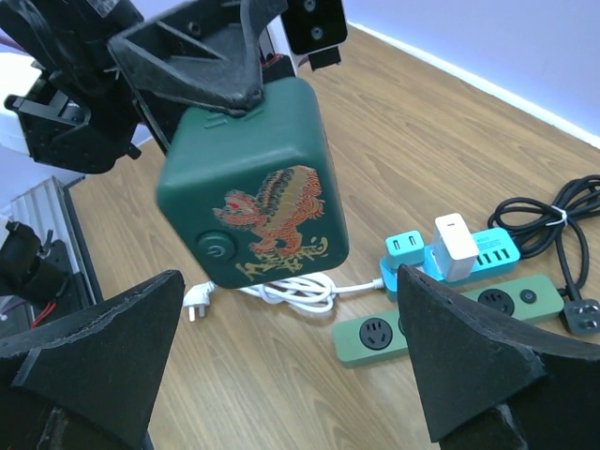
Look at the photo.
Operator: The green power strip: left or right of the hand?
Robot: Right
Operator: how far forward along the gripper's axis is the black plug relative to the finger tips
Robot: ~9.2 centimetres
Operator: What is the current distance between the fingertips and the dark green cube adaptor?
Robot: ~4.4 centimetres
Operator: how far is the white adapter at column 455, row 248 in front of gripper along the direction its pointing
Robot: ~14.9 centimetres
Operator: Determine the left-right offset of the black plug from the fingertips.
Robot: 29.5 centimetres right
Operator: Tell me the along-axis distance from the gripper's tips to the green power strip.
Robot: ~8.7 centimetres
